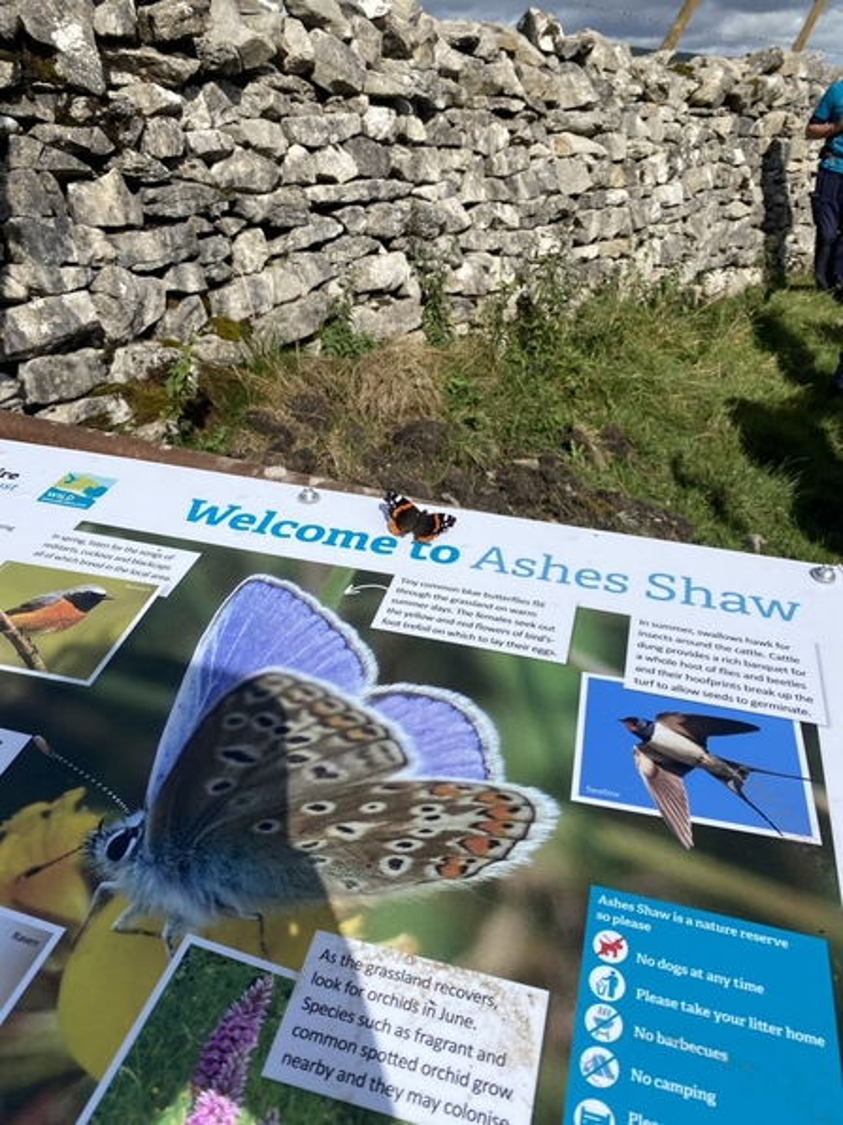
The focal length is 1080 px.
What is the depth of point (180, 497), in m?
0.806
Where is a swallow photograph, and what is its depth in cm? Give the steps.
Location: (693, 763)
Edge pixels: (579, 731), (811, 797)
Size in the image = sqrt((811 - 579)^2 + (797 - 731)^2) = 241 px
True size ≈ 13.4 cm
Distance = focal length * true size / size in the image = 1080 * 13.4 / 241 = 60.0 cm
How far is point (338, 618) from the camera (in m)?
0.694
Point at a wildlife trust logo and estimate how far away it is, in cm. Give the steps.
Location: (78, 489)
Edge pixels: (38, 499), (115, 482)
Size in the image = sqrt((115 - 38)^2 + (499 - 482)^2) = 79 px
True size ≈ 5.9 cm
Distance = focal length * true size / size in the image = 1080 * 5.9 / 79 = 80.7 cm
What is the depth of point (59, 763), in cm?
60.0
